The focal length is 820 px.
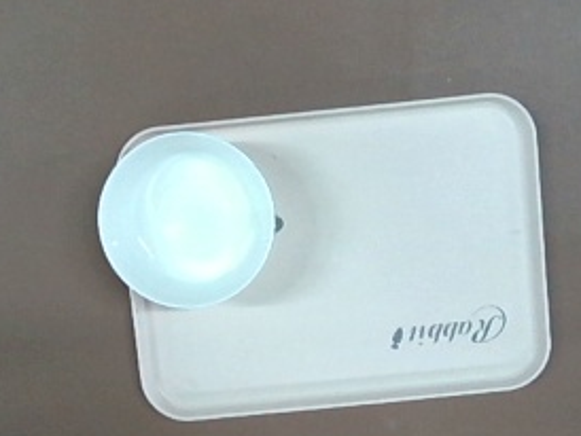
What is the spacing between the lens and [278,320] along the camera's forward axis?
0.611m

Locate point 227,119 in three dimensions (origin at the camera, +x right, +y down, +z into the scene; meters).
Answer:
(-0.046, -0.071, 0.601)

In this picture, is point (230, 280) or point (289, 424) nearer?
point (230, 280)

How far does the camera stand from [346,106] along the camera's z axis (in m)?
0.601

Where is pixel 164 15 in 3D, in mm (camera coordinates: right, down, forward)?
(-91, -146, 595)

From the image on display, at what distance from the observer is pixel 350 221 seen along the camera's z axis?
23.85 inches

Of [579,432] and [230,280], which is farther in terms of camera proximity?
[579,432]

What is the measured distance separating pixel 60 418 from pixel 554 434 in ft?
1.228

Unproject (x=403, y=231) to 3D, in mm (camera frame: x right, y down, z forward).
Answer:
(83, 11, 606)

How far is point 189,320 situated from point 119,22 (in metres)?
0.224

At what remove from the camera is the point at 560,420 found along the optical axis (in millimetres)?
619

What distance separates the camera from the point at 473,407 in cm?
61.7

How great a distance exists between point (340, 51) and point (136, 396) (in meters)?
0.297

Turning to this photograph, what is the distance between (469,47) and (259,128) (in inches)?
6.38

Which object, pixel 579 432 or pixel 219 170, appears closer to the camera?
pixel 219 170

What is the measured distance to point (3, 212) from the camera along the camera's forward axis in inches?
23.78

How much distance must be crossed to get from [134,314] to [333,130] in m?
0.201

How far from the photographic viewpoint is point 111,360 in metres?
0.612

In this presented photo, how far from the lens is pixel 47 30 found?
59.5cm

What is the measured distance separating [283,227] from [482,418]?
208 millimetres

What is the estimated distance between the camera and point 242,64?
59.8cm
